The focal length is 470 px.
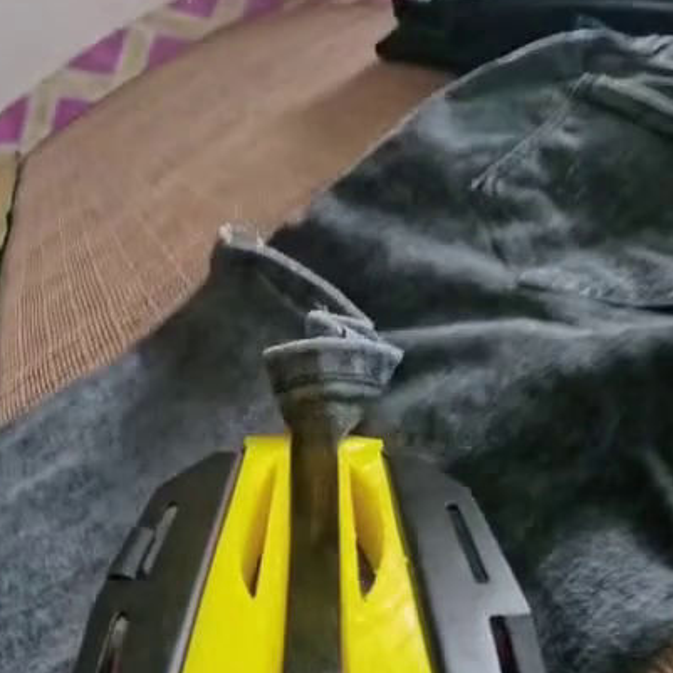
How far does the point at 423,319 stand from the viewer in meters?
0.399

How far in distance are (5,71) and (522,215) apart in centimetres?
256.3

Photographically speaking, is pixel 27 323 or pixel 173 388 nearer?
pixel 173 388

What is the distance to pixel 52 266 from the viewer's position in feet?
2.660

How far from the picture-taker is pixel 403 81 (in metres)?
0.845

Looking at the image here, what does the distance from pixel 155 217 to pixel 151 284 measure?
0.680 feet

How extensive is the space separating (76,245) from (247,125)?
0.416 metres

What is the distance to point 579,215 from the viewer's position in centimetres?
42.9

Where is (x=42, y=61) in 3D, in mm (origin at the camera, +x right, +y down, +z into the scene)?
(-1402, -1446, 1913)

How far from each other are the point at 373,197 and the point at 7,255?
3.148 feet

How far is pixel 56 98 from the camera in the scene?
2036mm

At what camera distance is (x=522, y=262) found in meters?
0.410

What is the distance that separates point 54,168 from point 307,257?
1.376 metres

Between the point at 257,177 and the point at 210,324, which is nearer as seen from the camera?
the point at 210,324

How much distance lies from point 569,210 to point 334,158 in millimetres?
371

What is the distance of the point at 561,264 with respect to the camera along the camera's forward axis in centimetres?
39.9

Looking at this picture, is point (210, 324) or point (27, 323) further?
point (27, 323)

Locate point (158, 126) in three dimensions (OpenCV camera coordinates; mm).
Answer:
(-471, -591, 1202)

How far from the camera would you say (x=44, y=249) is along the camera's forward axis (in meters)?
0.894

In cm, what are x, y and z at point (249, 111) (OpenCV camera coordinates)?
(-18.5, -50.5, 100.0)

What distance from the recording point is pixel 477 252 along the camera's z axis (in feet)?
1.399
